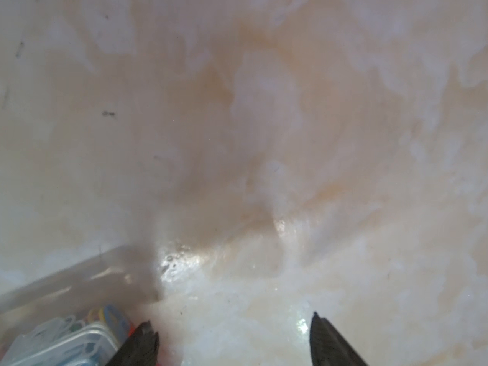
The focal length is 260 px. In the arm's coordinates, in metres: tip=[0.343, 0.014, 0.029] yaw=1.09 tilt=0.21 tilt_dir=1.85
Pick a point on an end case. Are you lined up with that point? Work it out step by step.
End case: pixel (45, 360)
Where the gripper would land: (227, 298)
Error right in the image ≈ -0.064 m
Error up in the image ≈ 0.000 m
Image right, in the arm's axes = (cos(yaw), sin(yaw)) = (cos(1.09), sin(1.09)) = (0.462, 0.887)
Image up, in the arm's axes = (-sin(yaw), cos(yaw)) = (-0.887, 0.462)
Move = error right × image right + error up × image up = -0.064 × (0.462, 0.887) + 0.000 × (-0.887, 0.462) = (-0.030, -0.057) m
Target = tip + move = (0.343, 0.014) + (-0.030, -0.057) = (0.313, -0.043) m
Length of the move = √((-0.030)² + (-0.057)²) = 0.064 m
Lined up (within 0.02 m)? 0.064 ≥ 0.02, so no
